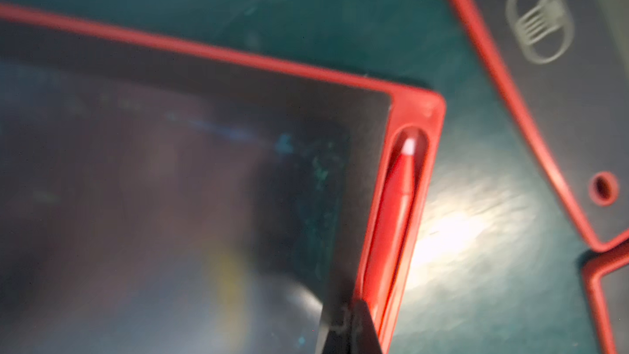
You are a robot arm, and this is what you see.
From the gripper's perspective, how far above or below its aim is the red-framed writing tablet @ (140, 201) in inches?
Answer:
You need 1.4 inches up.
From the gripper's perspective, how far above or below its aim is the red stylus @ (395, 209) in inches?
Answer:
You need 1.3 inches up.
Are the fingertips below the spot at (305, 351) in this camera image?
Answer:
No.
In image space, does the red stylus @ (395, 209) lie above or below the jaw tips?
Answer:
In the photo, the red stylus @ (395, 209) is above the jaw tips.
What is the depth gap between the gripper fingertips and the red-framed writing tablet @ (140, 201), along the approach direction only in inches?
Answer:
0.2 inches along the approach axis.
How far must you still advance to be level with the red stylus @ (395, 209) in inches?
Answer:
Approx. 0.2 inches.
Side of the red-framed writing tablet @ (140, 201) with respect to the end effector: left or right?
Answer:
Left!
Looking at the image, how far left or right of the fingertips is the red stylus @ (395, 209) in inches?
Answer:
Estimate: 0.5 inches right.
